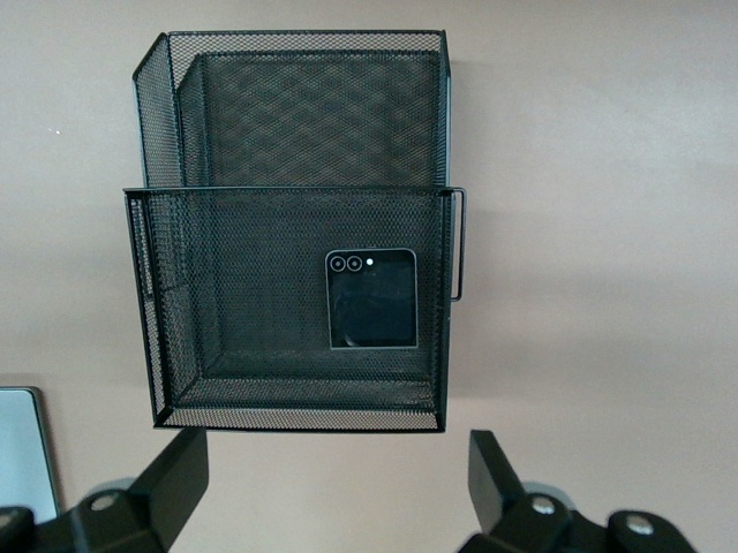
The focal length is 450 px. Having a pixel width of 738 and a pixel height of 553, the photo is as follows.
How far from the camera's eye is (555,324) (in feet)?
1.64

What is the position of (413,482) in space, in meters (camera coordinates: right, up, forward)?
(0.051, -0.252, 0.549)

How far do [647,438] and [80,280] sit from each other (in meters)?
0.69

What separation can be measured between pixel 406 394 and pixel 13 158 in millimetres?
490

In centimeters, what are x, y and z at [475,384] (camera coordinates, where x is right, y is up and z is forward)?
(12.1, -12.3, 51.9)

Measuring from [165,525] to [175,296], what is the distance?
0.31 metres

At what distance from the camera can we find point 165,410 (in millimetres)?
379

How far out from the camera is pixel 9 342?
0.53 metres

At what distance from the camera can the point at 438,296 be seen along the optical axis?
37.0cm

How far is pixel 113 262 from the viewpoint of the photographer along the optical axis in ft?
1.65

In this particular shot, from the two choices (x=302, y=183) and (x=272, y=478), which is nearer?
(x=302, y=183)

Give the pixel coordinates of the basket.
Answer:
[288,191]

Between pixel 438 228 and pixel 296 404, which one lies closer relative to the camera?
pixel 438 228

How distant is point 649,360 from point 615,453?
0.12 m

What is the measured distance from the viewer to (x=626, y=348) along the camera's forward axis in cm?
50.4

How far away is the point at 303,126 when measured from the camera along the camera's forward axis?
18.28 inches

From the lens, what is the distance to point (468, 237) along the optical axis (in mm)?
484

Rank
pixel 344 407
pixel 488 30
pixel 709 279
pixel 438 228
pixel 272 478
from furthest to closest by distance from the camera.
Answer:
pixel 272 478, pixel 709 279, pixel 488 30, pixel 344 407, pixel 438 228
